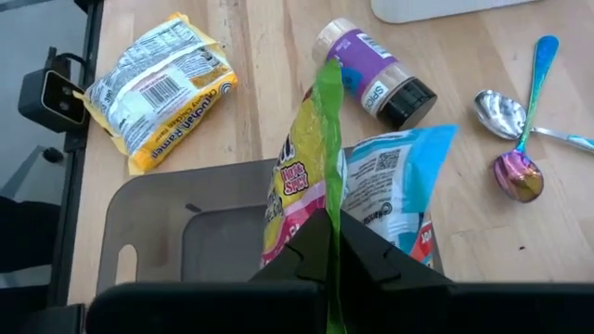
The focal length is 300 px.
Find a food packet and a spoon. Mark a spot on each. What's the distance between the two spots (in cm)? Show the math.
Food packet: pixel (149, 101), depth ≈ 26.5 cm
Spoon: pixel (518, 175), depth ≈ 21.7 cm
Difference across the image ≈ 30.1 cm
Depth difference = 26.5 - 21.7 = 4.8 cm
Distance = √(difference across the image² + depth difference²) = √(30.1² + 4.8²) = 30.5 cm
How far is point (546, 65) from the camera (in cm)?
26.4
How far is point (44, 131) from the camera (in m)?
1.375
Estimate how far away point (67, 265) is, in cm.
26.7
